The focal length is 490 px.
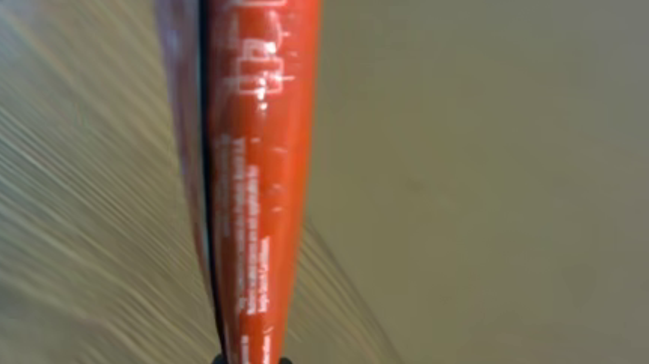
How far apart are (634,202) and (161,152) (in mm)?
247

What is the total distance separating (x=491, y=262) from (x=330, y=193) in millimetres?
125

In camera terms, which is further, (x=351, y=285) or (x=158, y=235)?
(x=351, y=285)

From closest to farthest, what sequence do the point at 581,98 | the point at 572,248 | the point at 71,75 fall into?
the point at 71,75
the point at 581,98
the point at 572,248

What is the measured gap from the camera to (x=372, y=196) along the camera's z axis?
344 mm

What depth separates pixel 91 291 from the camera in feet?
0.670

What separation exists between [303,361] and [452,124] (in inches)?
8.71

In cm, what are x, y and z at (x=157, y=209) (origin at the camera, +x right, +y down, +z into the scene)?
(-8.5, 1.4, 23.9)

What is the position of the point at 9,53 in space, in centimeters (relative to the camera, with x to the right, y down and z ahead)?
(-11.8, -4.9, 17.1)

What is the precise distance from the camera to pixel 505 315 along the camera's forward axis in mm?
425

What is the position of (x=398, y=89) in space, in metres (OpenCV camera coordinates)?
(0.037, -0.047, 0.261)

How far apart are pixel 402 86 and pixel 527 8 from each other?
0.068 meters

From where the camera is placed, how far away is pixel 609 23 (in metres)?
0.204

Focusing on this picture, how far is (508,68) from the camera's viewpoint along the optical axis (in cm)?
23.3

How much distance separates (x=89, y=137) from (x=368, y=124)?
0.153m

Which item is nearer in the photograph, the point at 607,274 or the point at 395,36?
the point at 395,36

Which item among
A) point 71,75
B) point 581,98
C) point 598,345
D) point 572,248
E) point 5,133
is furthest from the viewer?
point 598,345

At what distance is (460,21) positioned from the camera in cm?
22.1

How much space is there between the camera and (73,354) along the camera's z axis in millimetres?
196

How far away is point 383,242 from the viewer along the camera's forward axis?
390 millimetres

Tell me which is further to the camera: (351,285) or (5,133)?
(351,285)

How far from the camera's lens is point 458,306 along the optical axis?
43.7cm

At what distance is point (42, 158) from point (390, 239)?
263 millimetres
